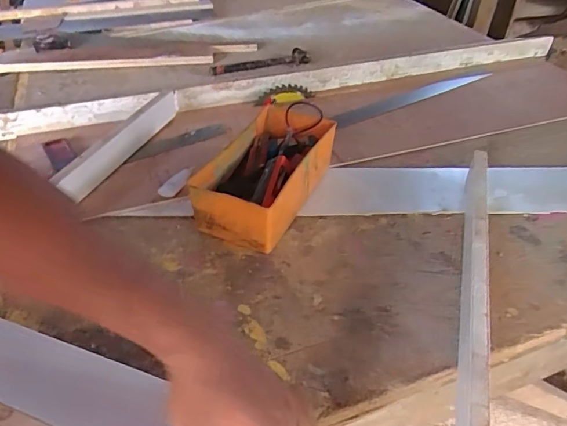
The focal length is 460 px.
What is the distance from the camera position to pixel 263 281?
58.1cm

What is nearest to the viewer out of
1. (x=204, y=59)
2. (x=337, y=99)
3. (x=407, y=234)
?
(x=407, y=234)

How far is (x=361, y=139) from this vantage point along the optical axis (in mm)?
839

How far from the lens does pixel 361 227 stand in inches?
26.13

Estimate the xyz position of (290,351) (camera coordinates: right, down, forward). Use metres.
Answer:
(0.007, 0.149, 0.500)

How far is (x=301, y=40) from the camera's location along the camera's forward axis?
3.926 feet

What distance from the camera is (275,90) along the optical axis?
96.8 centimetres

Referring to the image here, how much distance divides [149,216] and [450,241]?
430mm

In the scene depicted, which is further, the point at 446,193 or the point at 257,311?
the point at 446,193

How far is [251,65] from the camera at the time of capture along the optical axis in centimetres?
108.3

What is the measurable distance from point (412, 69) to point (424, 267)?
0.639m

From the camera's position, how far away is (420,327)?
0.525m

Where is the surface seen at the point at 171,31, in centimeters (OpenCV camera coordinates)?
(-31.4, -51.0, 130.4)

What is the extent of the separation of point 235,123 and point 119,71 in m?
0.373

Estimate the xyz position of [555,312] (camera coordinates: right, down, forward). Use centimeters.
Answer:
(31.6, 11.6, 53.9)

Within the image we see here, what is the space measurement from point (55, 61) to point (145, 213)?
0.676m

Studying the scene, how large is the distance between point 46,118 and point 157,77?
0.286 meters

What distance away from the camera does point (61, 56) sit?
1128 mm

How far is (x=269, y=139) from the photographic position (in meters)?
0.746

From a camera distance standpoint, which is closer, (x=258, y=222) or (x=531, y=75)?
(x=258, y=222)

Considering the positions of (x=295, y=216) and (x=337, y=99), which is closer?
(x=295, y=216)

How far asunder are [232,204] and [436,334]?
0.282 m

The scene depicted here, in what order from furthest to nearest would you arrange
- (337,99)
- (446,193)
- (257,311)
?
(337,99), (446,193), (257,311)
